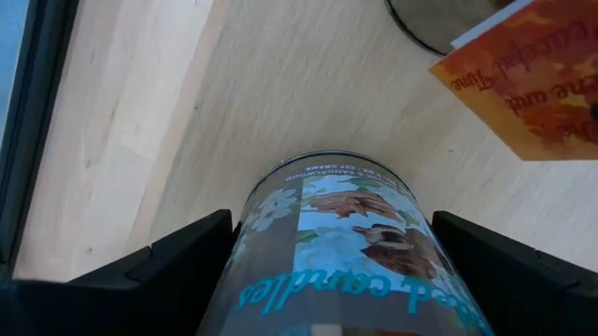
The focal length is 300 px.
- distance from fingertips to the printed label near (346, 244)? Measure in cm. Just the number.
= 4.3
